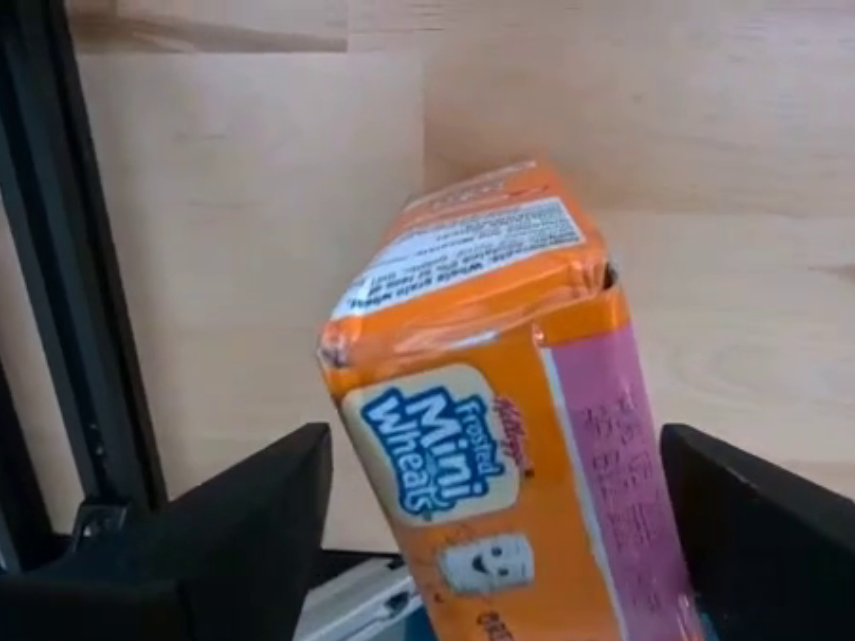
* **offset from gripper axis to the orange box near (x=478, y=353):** 0.6 centimetres left, then 2.8 centimetres up
